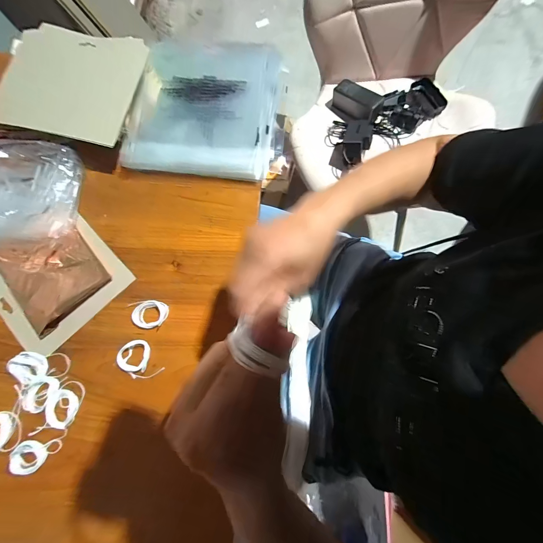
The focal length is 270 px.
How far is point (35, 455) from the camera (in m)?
0.311
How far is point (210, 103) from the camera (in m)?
0.384
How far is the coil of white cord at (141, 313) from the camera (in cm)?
35.4
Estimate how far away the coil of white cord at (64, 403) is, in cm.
32.8
